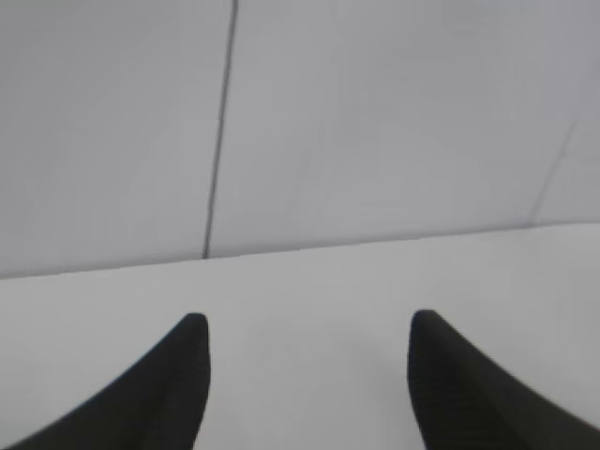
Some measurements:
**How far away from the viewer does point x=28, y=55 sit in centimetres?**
28.0 cm

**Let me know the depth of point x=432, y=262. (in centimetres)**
45.2 cm

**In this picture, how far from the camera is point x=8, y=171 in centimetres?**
30.6 cm

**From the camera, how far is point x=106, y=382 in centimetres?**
26.6 cm

